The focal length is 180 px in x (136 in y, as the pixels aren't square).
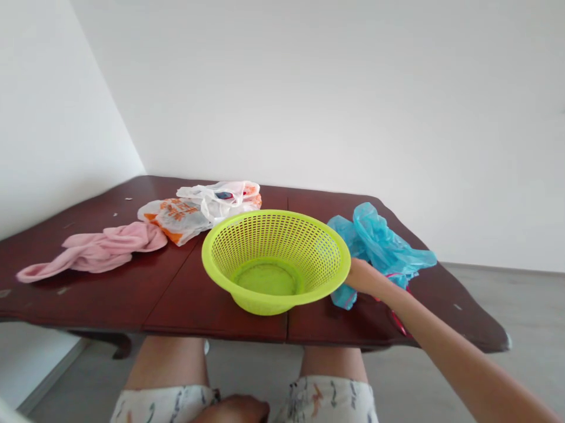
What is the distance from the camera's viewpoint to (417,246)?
738 millimetres

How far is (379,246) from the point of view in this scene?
59.5 cm

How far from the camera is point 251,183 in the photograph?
638 millimetres

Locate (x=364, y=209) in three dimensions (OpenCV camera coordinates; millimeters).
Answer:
(303, -9, 683)

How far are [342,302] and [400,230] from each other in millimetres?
525

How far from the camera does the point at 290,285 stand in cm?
48.4

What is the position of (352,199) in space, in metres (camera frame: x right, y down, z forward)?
(0.409, -0.093, 1.090)

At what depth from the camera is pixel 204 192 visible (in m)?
0.575

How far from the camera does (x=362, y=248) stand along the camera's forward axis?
0.633 metres

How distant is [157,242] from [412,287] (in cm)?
75.8

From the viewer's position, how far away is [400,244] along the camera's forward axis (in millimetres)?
614

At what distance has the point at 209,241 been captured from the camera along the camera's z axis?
31.3 cm

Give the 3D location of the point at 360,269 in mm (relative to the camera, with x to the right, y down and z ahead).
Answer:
(179, 178, 432)

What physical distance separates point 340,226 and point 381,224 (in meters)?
0.148

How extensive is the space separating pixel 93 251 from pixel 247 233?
0.371 meters

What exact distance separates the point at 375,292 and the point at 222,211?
1.578ft

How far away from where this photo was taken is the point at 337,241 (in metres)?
0.370
